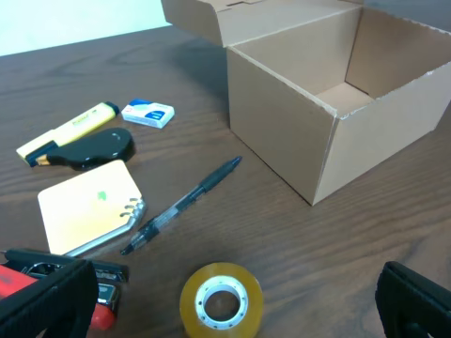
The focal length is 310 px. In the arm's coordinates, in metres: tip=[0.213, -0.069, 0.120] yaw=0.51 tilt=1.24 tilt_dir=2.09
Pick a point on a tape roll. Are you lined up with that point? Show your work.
Tape roll: pixel (218, 277)
Spot straight below the gripper: below the picture
Offset right in the picture ≈ -0.012 m
Offset up in the picture ≈ 0.054 m
Picture right, in the arm's axes = (cos(yaw), sin(yaw)) = (cos(0.51), sin(0.51)) = (0.873, 0.488)
Picture up, in the arm's axes = (-sin(yaw), cos(yaw)) = (-0.488, 0.873)
Move = offset right · picture right + offset up · picture up = -0.012 · (0.873, 0.488) + 0.054 · (-0.488, 0.873) = (-0.037, 0.041) m
Goal = tip + move = (0.213, -0.069) + (-0.037, 0.041) = (0.176, -0.028) m
Distance to move = √((-0.037)² + 0.041²) = 0.055 m
Lined up (within 0.02 m)? 0.055 ≥ 0.02, so no
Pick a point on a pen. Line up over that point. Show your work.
Pen: pixel (153, 226)
Spot straight below the gripper: below the picture
Offset right in the picture ≈ -0.070 m
Offset up in the picture ≈ 0.103 m
Picture right, in the arm's axes = (cos(yaw), sin(yaw)) = (cos(0.51), sin(0.51)) = (0.873, 0.488)
Picture up, in the arm's axes = (-sin(yaw), cos(yaw)) = (-0.488, 0.873)
Move = offset right · picture right + offset up · picture up = -0.070 · (0.873, 0.488) + 0.103 · (-0.488, 0.873) = (-0.111, 0.056) m
Goal = tip + move = (0.213, -0.069) + (-0.111, 0.056) = (0.102, -0.013) m
Distance to move = √((-0.111)² + 0.056²) = 0.124 m
Lined up before the move (within 0.02 m)? 0.124 ≥ 0.02, so no
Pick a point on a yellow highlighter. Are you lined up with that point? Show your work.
Yellow highlighter: pixel (61, 135)
Spot straight below the gripper: below the picture
Offset right in the picture ≈ -0.191 m
Offset up in the picture ≈ 0.215 m
Picture right, in the arm's axes = (cos(yaw), sin(yaw)) = (cos(0.51), sin(0.51)) = (0.873, 0.488)
Picture up, in the arm's axes = (-sin(yaw), cos(yaw)) = (-0.488, 0.873)
Move = offset right · picture right + offset up · picture up = -0.191 · (0.873, 0.488) + 0.215 · (-0.488, 0.873) = (-0.272, 0.094) m
Goal = tip + move = (0.213, -0.069) + (-0.272, 0.094) = (-0.059, 0.025) m
Distance to move = √((-0.272)² + 0.094²) = 0.288 m
Lined up (within 0.02 m)? 0.288 ≥ 0.02, so no
